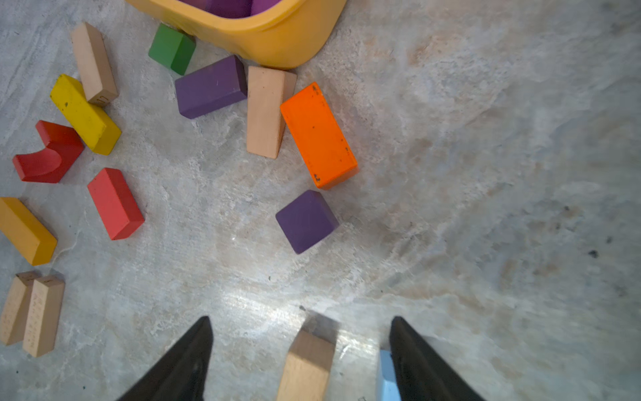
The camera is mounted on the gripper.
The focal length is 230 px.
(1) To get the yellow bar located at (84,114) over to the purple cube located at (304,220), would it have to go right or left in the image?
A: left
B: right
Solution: B: right
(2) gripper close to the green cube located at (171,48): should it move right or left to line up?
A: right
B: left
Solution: B: left
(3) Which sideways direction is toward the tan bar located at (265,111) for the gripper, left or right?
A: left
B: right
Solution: A: left
